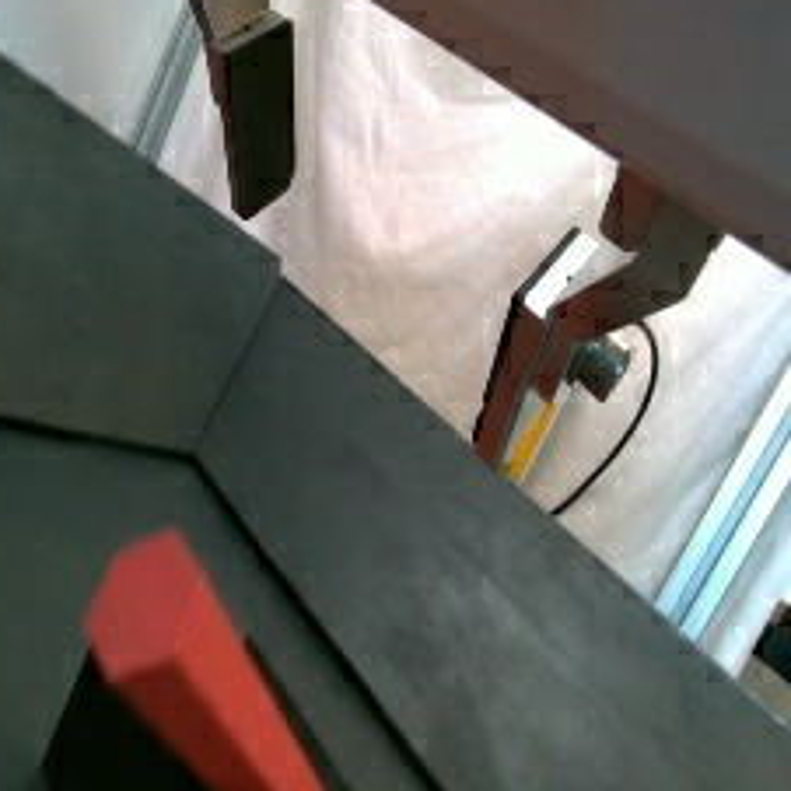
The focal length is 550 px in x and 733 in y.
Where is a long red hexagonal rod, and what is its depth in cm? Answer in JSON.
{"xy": [162, 638], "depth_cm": 13.8}
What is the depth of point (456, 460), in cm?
50.4
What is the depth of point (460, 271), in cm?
62.8
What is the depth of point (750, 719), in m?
0.38
